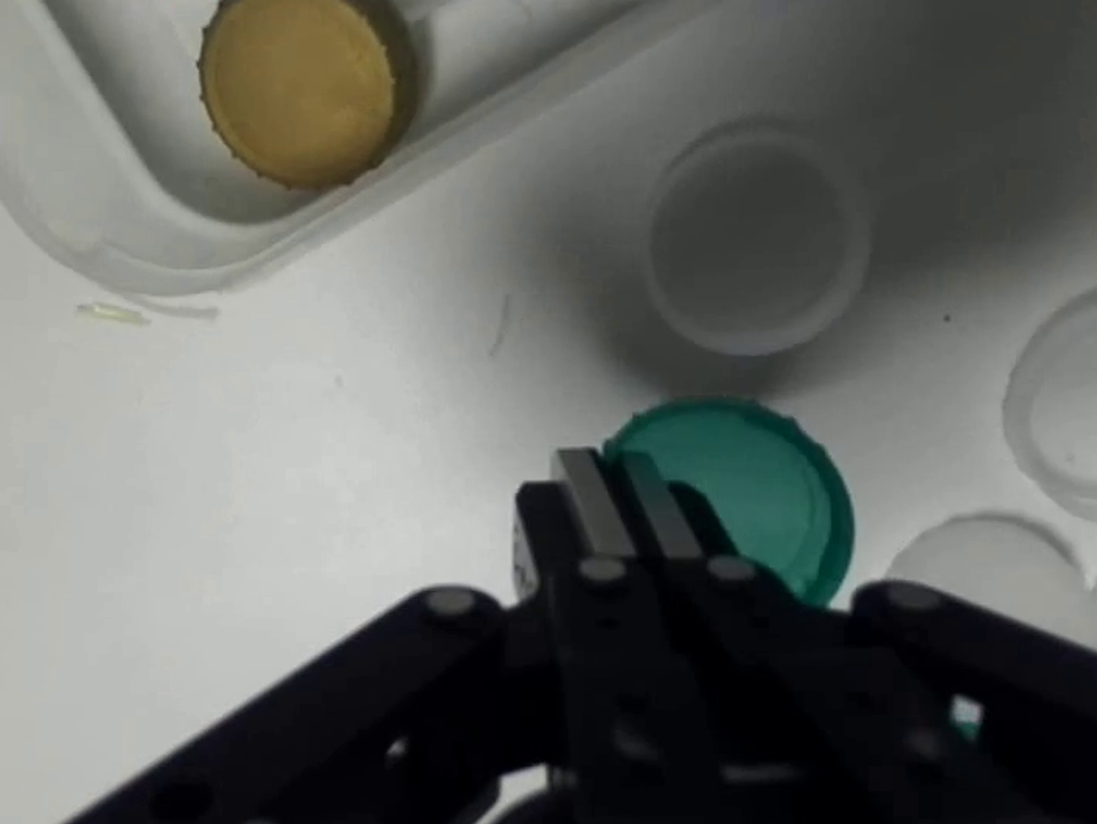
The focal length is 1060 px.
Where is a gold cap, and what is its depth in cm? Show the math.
Pixel: (305, 78)
Opposite edges: (220, 138), (397, 11)
Apparent span = sqrt((397 - 220)^2 + (138 - 11)^2) = 218 px
Physical span ≈ 3.9 cm
Distance = focal length * physical span / apparent span = 1060 * 3.9 / 218 = 19.0 cm
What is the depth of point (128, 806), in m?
0.09
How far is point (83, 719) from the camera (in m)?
0.25
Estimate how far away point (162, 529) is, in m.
0.23
